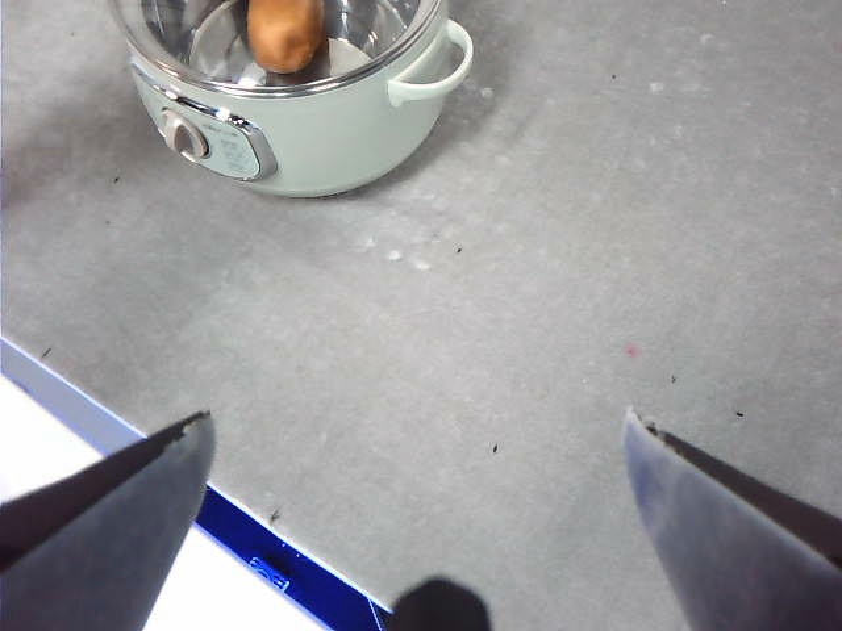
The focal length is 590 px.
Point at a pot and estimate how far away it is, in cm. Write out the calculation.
Location: (330, 133)
Edge pixels: (141, 99), (445, 99)
Span in pixels = 445 - 141 = 304 px
Real span ≈ 22.5 cm
Depth = focal length · real span / span in pixels = 590 · 22.5 / 304 = 43.7 cm
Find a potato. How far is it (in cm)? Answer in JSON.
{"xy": [286, 34], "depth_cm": 44.2}
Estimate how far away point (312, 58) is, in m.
0.499
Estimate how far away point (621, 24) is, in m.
0.590
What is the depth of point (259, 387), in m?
0.450
